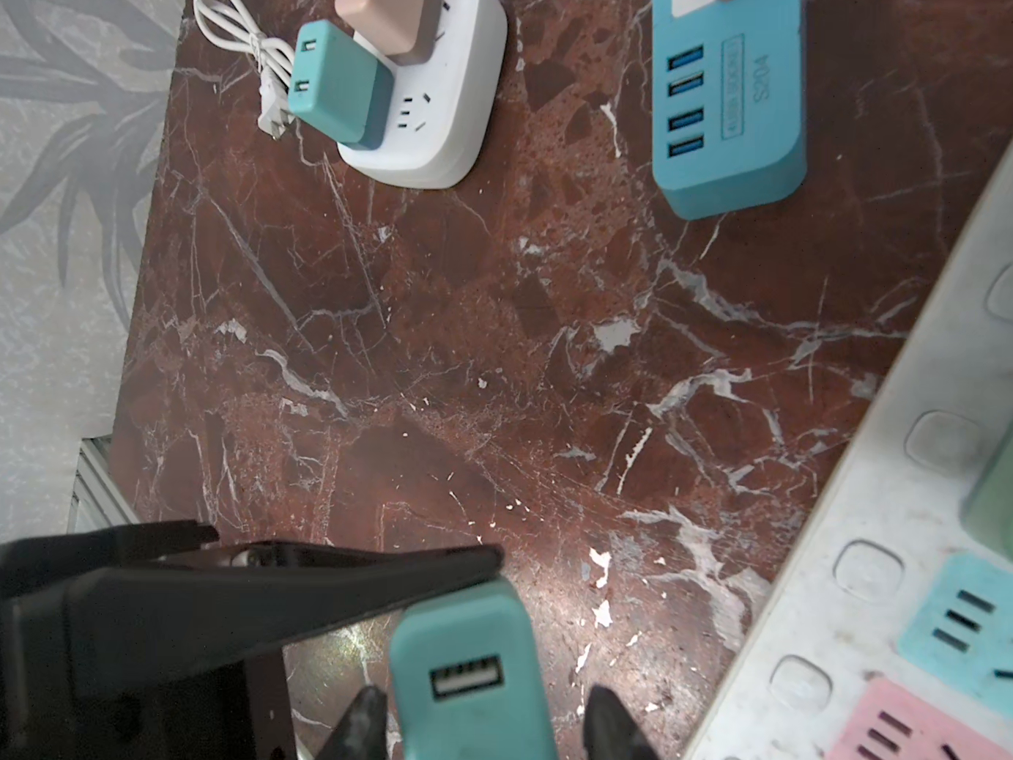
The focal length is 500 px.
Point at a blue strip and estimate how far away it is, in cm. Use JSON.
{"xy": [730, 120], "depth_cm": 17.9}
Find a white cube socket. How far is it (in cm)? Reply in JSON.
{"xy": [455, 149], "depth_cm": 26.6}
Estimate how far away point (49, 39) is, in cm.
49.5
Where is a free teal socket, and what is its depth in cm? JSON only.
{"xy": [1003, 641], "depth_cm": 13.8}
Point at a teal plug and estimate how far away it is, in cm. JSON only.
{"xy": [480, 729], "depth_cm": 8.4}
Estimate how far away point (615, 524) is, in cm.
23.4
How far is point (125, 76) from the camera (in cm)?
54.7
